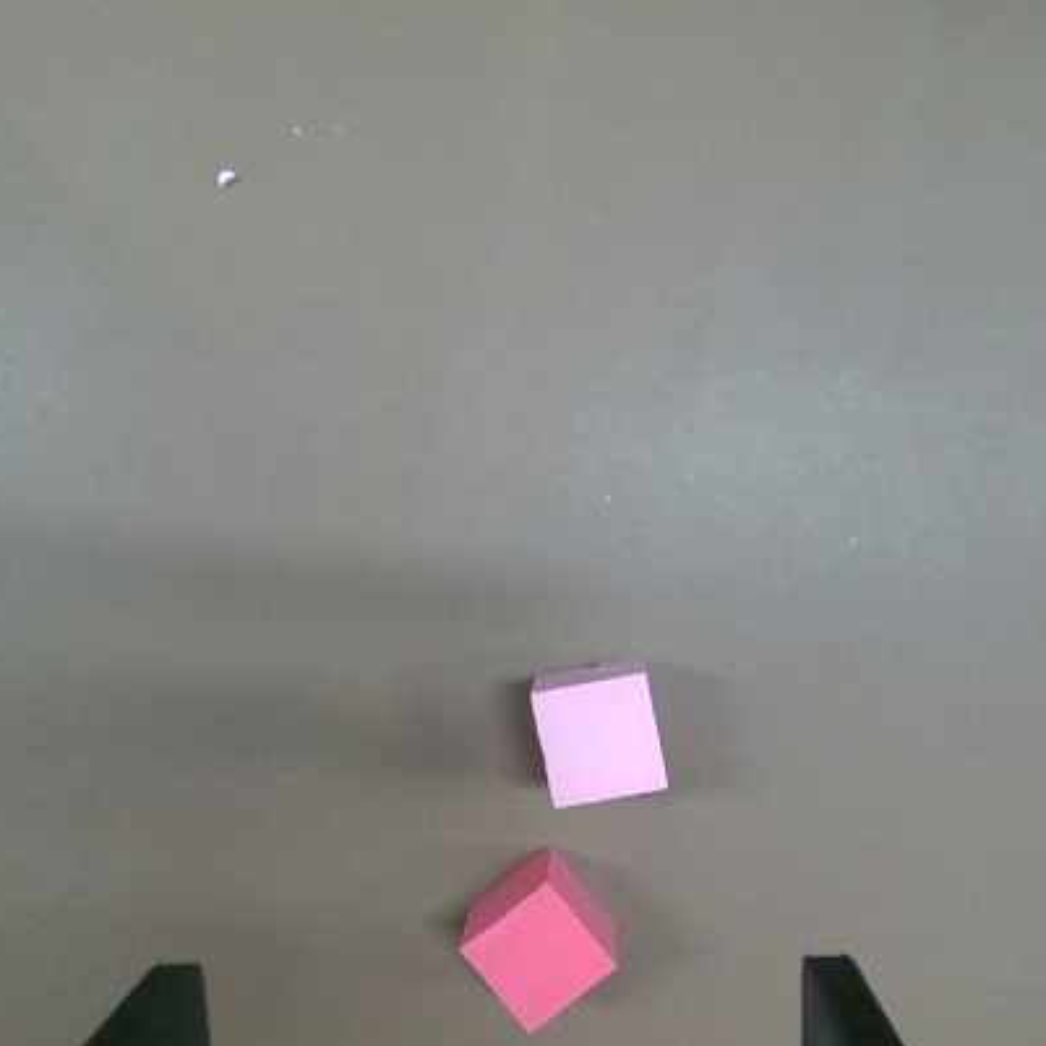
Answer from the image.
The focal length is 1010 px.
The true width of the pink foam cube at <596, 716> is 2.3 inches.
The distance from the camera to the pink foam cube at <596, 716> is 20.0 inches.
